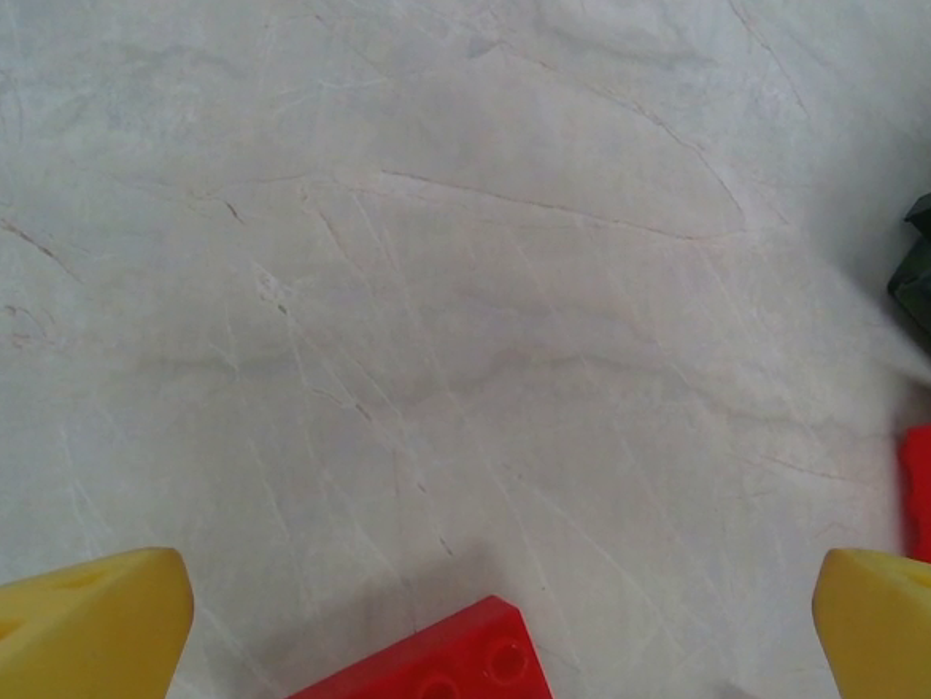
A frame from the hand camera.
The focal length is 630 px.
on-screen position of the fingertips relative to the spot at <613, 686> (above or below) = above
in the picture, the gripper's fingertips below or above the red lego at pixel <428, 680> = above
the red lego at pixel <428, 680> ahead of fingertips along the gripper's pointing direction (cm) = 1.6
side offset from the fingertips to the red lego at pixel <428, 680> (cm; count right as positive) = -1.5
